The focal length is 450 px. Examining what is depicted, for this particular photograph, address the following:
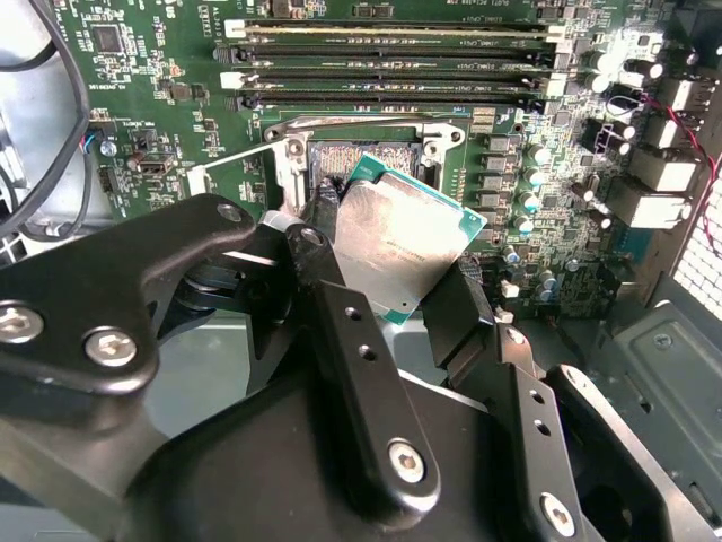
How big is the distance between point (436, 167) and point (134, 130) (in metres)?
0.16

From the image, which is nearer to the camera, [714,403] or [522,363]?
[522,363]

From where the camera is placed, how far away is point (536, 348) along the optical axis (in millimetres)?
272

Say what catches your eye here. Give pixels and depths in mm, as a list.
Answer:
- cpu (401, 242): 140 mm

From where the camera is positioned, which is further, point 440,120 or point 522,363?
point 440,120

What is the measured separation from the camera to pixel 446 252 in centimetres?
14.3

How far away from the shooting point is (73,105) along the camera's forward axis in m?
0.23

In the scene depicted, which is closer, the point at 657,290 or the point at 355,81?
the point at 355,81

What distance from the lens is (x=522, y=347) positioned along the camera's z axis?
114 mm

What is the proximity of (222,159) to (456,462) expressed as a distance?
20.2 centimetres

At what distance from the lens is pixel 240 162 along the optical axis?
0.24m

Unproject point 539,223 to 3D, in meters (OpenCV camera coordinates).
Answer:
(0.105, -0.026, 0.258)

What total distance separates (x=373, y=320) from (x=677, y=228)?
0.22 metres

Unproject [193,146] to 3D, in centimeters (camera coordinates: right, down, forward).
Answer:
(-8.7, -6.4, 23.3)

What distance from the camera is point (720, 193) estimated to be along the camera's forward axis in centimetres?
20.4

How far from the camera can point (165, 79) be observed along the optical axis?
0.705ft

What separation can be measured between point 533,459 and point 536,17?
0.20 meters

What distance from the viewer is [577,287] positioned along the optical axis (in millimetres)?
282
